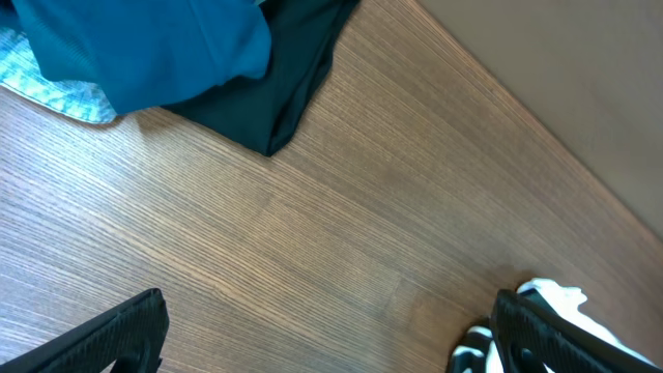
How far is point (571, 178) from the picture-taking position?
47.3 centimetres

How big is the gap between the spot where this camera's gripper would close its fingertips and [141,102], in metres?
0.21

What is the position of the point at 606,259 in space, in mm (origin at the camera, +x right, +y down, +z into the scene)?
(405, 106, 491)

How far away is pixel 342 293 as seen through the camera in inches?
12.95

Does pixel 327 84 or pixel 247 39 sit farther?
pixel 327 84

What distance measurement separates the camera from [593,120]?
0.41m

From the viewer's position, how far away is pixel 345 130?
1.124ft

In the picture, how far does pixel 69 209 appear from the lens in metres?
0.25

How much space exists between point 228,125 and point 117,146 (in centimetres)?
8.8

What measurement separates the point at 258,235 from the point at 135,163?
116mm

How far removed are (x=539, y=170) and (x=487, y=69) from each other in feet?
0.50

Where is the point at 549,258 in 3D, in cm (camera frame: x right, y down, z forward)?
(29.0, 9.4, 44.5)

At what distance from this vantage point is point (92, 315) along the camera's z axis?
25.1cm

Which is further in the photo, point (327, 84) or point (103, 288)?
point (327, 84)

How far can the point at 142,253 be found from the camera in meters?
0.27

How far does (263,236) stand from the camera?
30.4 cm

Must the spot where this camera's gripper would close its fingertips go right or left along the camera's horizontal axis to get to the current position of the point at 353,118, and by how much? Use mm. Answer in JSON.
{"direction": "right", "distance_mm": 23}

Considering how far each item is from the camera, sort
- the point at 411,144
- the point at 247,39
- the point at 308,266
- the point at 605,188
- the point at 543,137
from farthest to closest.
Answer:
the point at 605,188
the point at 543,137
the point at 411,144
the point at 308,266
the point at 247,39

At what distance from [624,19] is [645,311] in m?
0.47

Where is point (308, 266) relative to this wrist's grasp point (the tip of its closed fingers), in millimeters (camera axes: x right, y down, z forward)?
(-22, 41, 223)

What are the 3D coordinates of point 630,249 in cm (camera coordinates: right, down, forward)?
(46.2, 9.5, 51.6)

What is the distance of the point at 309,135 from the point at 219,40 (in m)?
0.12

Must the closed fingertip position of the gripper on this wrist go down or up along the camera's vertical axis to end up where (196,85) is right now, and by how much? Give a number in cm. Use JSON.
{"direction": "up", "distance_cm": 10.7}

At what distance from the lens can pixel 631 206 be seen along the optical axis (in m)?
0.51

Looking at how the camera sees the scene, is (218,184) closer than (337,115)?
Yes

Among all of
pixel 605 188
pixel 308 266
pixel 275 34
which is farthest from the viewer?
pixel 605 188

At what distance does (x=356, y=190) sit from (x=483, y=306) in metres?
0.21
